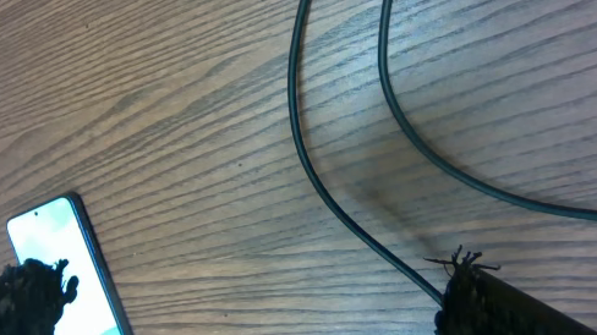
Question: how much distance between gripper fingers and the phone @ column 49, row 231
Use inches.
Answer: 9.9 in

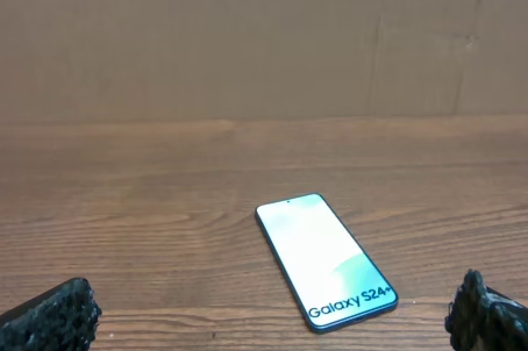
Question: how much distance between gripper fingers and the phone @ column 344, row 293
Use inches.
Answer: 8.6 in

